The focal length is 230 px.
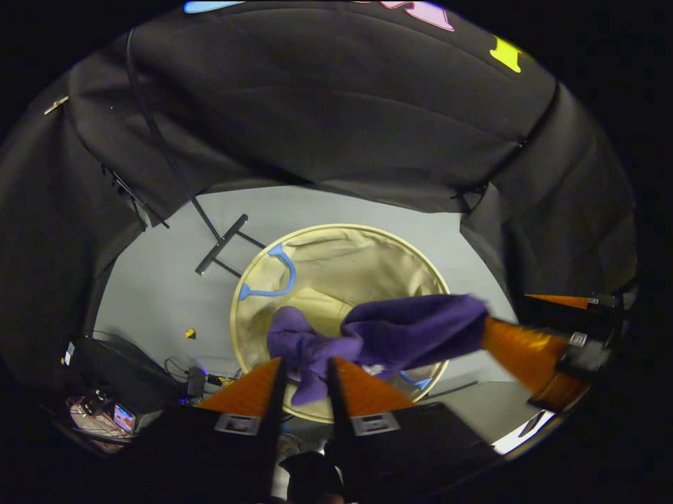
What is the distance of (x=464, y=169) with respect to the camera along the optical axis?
31.94 inches

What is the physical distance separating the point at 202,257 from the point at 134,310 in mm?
460

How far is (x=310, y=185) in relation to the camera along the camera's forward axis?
3.139 ft

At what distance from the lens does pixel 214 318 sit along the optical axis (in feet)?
2.313

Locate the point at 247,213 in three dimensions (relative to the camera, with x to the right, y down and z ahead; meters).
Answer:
(-0.376, -0.190, 0.883)

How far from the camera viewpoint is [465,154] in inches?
28.46

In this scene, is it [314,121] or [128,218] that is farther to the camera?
[128,218]

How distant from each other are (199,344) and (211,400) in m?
0.801

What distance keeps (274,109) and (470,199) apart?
1.078m

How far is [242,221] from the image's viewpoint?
0.856 m

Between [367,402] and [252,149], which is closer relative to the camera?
[367,402]

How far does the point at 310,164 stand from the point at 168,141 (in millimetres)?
543

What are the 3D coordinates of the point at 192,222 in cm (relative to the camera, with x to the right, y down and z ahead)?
(-64.0, -15.6, 84.6)

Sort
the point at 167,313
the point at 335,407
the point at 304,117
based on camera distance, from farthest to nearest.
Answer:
the point at 167,313, the point at 304,117, the point at 335,407

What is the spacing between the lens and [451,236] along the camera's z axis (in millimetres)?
991

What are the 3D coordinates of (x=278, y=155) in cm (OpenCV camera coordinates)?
(-19.6, -39.6, 71.3)

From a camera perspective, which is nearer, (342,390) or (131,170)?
(342,390)

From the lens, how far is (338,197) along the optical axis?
0.960m

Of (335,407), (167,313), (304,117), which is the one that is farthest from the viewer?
(167,313)

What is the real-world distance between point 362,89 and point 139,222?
1.155 meters

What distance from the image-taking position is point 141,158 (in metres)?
0.547

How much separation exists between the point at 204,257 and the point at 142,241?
0.418m

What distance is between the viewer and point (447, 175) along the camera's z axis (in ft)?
2.817
